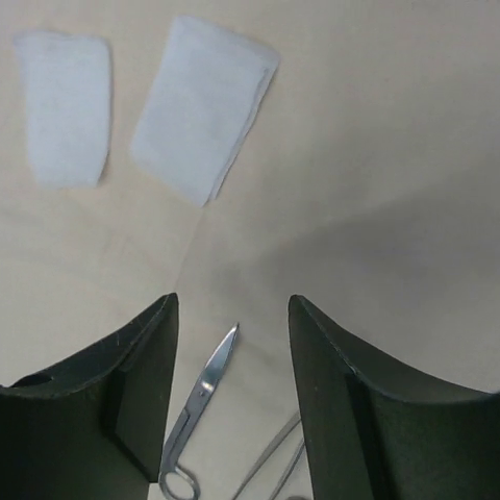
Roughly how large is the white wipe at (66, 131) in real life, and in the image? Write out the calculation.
Actual size: about 7.3 cm
Edge pixels: (61, 34), (70, 186)
Size in the image = sqrt((70 - 61)^2 + (186 - 34)^2) = 152 px
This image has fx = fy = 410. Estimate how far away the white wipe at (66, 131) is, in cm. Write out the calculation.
Depth = focal length * actual size / size in the image = 410 * 7.3 / 152 = 19.7 cm
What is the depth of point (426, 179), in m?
0.153
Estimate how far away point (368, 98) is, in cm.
15.3
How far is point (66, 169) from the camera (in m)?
0.214
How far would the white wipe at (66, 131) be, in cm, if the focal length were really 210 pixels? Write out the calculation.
Depth = focal length * actual size / size in the image = 210 * 7.3 / 152 = 10.1 cm
